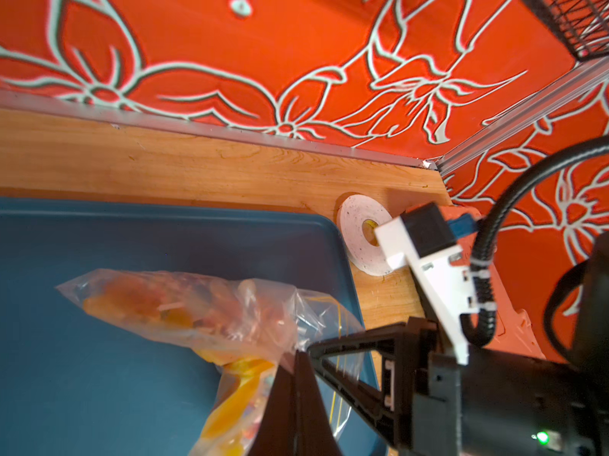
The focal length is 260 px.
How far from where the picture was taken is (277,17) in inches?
9.94

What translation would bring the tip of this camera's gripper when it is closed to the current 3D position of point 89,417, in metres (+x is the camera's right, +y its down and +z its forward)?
(-0.150, 0.080, 0.083)

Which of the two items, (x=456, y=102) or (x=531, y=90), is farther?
(x=531, y=90)

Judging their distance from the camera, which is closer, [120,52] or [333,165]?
[120,52]

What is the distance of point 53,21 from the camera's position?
20.1 centimetres

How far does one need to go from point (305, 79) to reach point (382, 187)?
0.752 ft

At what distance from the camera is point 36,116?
22.6 cm

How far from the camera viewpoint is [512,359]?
0.600 ft

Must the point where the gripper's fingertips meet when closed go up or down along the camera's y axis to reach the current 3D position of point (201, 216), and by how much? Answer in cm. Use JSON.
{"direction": "up", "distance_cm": 6.0}

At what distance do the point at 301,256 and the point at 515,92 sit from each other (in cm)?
50.5

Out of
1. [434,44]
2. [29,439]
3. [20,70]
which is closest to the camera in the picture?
[29,439]

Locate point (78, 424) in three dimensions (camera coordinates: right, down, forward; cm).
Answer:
(-16.0, 13.0, 17.6)

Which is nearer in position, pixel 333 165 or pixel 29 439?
pixel 29 439

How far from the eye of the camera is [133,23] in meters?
0.22

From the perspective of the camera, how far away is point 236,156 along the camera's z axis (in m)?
0.33

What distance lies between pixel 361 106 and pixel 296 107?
10.8 cm

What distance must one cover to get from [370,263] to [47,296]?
1.147 ft

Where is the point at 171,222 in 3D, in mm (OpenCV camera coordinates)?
(-136, -6, 254)

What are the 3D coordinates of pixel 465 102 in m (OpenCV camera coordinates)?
(0.289, -0.213, 0.472)

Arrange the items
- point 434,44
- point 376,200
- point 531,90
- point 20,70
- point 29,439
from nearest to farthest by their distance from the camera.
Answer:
1. point 29,439
2. point 20,70
3. point 434,44
4. point 376,200
5. point 531,90

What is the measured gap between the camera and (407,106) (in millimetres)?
437

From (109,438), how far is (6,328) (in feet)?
0.34

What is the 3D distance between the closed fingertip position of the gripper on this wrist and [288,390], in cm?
2.2

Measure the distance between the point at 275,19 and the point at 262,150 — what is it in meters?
0.14

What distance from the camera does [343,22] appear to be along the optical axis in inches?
10.89

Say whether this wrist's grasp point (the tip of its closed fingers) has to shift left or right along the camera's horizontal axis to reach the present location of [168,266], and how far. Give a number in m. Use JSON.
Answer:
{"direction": "left", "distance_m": 0.126}

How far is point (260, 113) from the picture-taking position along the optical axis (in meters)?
0.36
